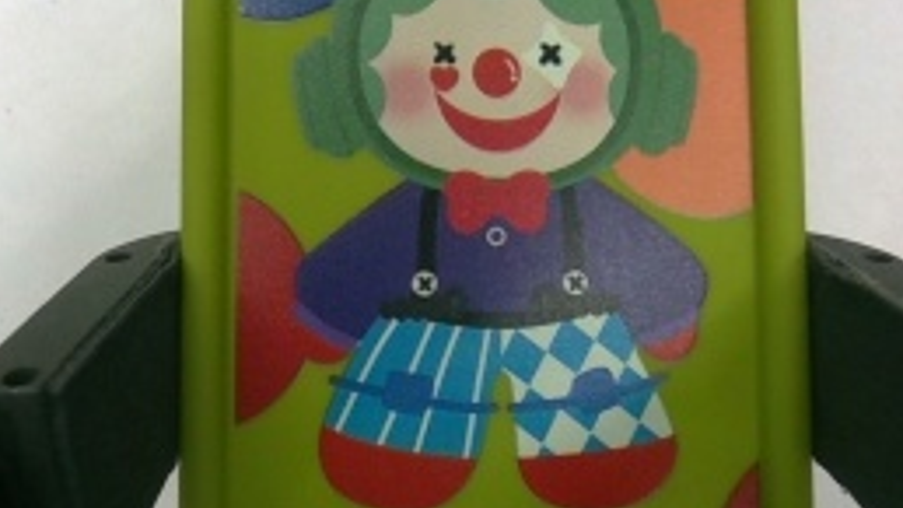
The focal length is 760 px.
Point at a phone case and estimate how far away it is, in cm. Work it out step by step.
Location: (498, 436)
Edge pixels: (183, 220), (799, 220)
Span in pixels = 799 − 183 = 616 px
Actual span ≈ 6.8 cm
Depth = focal length × actual span ÷ span in pixels = 760 × 6.8 ÷ 616 = 8.4 cm
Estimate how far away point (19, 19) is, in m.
0.20
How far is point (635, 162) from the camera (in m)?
0.08
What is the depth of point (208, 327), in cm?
8.2
